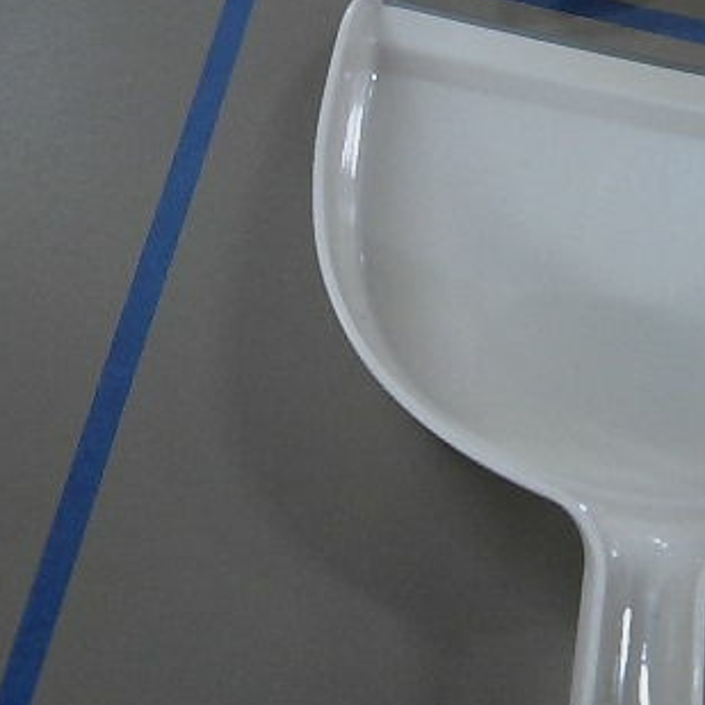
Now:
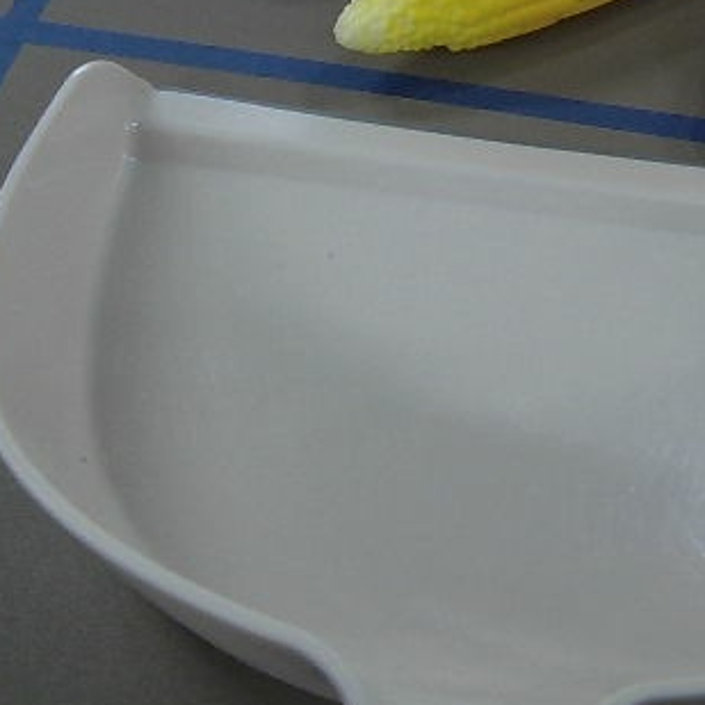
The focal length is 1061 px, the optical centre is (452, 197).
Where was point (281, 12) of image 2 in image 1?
out of view
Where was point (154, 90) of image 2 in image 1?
[384, 6]
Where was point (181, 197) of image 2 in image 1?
[409, 103]
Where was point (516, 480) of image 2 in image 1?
[653, 344]
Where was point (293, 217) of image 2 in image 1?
[494, 126]
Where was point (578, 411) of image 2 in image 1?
[699, 296]
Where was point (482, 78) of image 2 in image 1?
out of view
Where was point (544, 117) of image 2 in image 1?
[690, 40]
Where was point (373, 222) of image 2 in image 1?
[554, 133]
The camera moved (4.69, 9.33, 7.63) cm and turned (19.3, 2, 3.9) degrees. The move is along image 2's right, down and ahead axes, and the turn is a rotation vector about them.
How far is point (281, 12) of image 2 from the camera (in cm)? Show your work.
Same point in image 1: out of view, so can't triangulate
Depth ≈ 33.6 cm
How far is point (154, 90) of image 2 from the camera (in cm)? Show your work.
Same point in image 1: (384, 6)
Lens distortion: small
Without the rotation = (384, 6) rotated by (-19.3, -2, -3.9) degrees = (346, 373)
Parallax in y = 373 - 90 = 283 px
Pixels from centre = 373 - 197 = 176 px
Depth = (focal length · move down - pixels from centre · move ahead) / parallax = (1061 · 9.33 - 176 · 7.63) / 283 = (9899.13 - 1342.88) / 283 = 8556.25 / 283 = 30.2 cm
